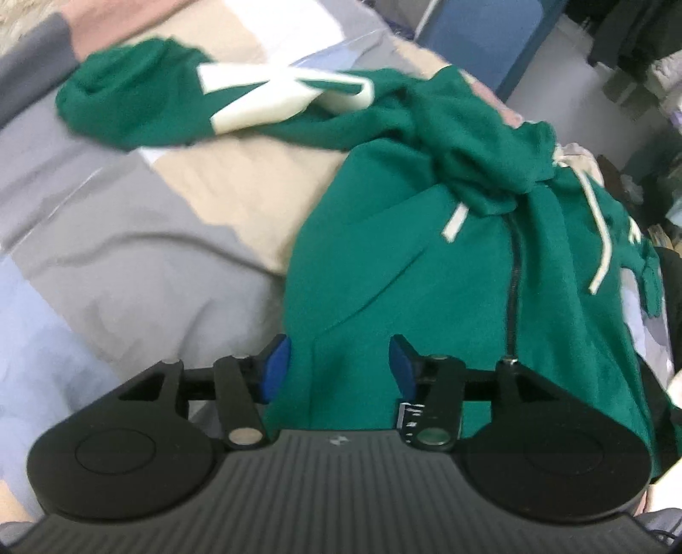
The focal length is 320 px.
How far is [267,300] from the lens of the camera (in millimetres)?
240

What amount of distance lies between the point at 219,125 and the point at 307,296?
0.204 m

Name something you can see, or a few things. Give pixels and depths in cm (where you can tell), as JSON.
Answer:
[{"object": "hoodie", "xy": [426, 264], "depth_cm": 29.7}, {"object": "bed", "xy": [149, 238], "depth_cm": 21.4}, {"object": "bunched hood", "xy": [481, 162], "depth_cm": 32.3}, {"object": "zip", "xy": [514, 276]}]

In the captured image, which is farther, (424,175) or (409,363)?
(424,175)

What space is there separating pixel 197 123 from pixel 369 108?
8.01 inches

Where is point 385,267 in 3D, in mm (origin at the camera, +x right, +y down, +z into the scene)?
(40, -4, 269)

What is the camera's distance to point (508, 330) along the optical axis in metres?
0.284

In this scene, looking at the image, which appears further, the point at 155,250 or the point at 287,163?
the point at 287,163

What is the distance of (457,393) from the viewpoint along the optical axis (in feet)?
0.256

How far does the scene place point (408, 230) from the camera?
0.978 ft

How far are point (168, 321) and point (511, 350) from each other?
298 mm

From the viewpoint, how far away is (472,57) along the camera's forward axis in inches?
40.13

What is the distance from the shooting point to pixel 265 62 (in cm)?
32.8

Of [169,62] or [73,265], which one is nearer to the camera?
[73,265]

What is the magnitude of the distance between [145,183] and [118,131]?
0.257ft

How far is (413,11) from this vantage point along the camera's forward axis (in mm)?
953

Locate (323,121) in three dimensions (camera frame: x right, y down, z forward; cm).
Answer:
(-1.7, -17.9, 35.5)

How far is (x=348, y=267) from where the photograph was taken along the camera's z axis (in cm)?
25.7
